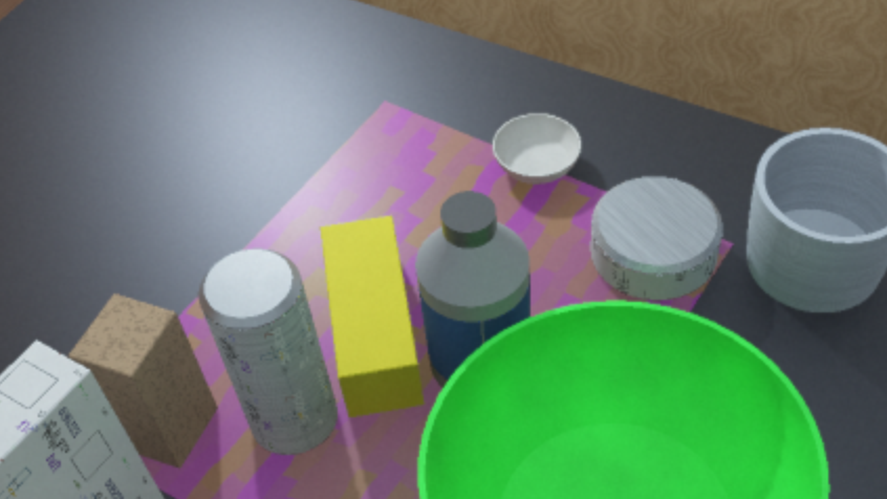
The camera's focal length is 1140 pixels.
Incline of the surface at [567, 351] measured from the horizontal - 71°
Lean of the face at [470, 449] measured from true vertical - 34°
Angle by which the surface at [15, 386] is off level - 0°
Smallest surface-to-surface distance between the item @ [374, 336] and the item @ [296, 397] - 0.6 centimetres
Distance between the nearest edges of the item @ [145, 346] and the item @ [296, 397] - 2.3 centimetres
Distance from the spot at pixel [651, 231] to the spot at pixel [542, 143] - 13.5 centimetres
